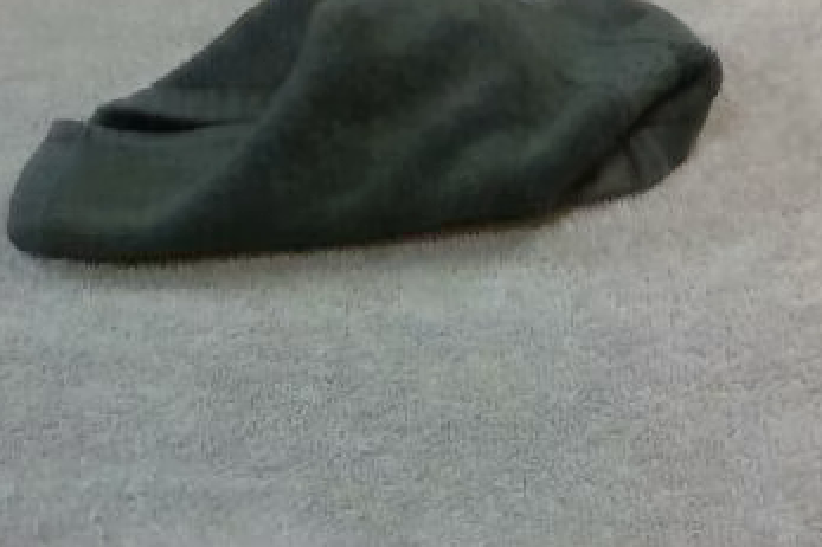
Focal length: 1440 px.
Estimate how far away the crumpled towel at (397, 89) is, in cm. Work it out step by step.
Physical size ≈ 25.0 cm
Endpoints: (42, 140), (706, 45)
Size in pixels = √((706 - 42)² + (140 - 45)²) = 671 px
Depth = focal length × physical size / size in pixels = 1440 × 25.0 / 671 = 53.7 cm
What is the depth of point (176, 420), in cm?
47.7
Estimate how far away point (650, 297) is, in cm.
48.2
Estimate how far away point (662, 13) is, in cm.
55.7
